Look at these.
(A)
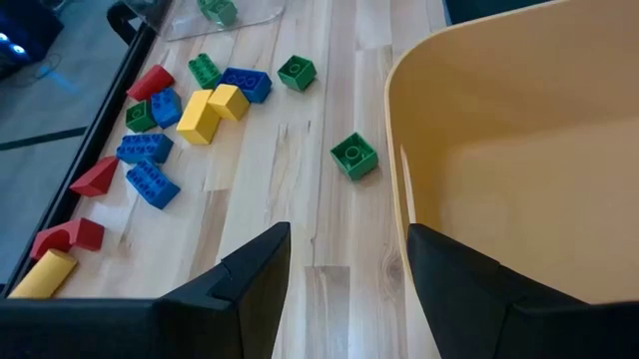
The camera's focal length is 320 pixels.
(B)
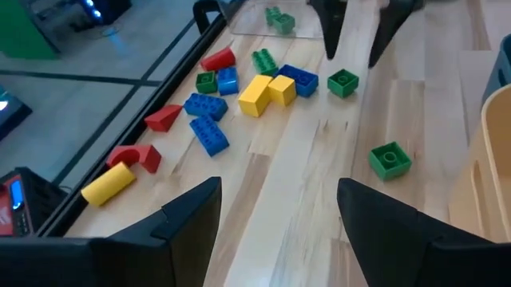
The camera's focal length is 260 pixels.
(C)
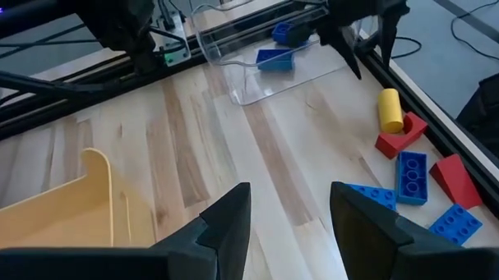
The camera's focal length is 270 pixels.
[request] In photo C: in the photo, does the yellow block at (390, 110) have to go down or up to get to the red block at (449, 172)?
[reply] Down
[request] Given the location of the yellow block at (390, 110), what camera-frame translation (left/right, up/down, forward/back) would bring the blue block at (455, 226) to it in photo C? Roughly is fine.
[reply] Left: 0.03m, up: 0.14m and forward: 0.08m
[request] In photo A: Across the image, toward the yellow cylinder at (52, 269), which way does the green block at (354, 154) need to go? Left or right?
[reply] Left
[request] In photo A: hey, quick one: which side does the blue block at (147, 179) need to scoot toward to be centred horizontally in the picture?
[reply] Right
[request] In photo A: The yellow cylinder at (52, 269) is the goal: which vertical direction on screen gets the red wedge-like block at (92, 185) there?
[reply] Down
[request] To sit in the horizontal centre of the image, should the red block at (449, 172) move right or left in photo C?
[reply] Left
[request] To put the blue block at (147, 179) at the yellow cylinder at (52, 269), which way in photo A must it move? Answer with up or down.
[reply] Down
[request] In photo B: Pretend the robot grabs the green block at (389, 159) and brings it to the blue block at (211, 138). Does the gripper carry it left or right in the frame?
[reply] Left
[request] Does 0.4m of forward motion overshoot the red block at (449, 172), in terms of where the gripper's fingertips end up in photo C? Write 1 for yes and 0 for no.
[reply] 1
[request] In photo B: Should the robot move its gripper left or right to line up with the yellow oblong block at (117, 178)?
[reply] Left
